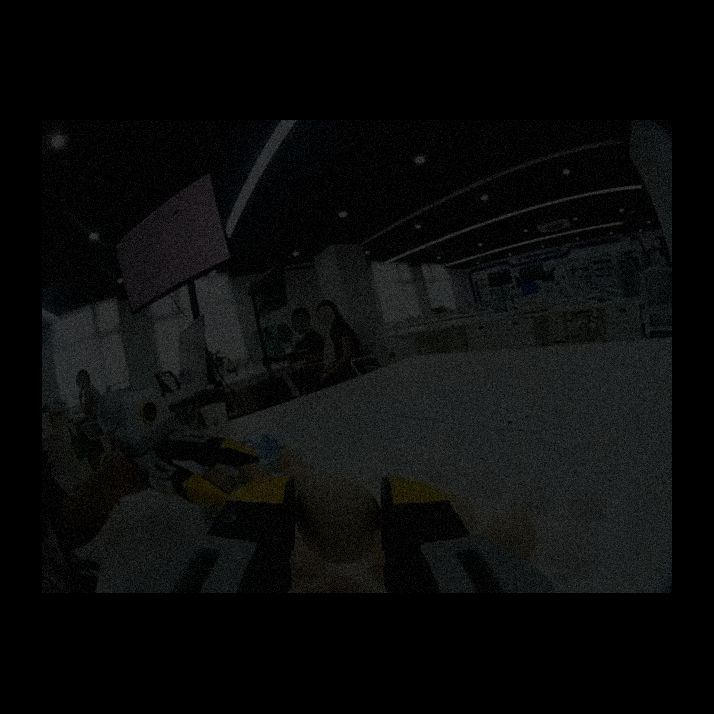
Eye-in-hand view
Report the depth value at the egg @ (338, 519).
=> 0.3 ft
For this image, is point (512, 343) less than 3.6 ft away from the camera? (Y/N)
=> N
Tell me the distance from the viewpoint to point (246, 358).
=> 14.5 ft
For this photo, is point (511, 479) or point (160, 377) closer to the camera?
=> point (511, 479)
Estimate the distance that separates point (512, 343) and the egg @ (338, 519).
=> 8.8 ft
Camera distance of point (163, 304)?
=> 12.2 ft
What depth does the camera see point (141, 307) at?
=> 2.6 ft
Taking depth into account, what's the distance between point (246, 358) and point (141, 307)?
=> 12.6 ft
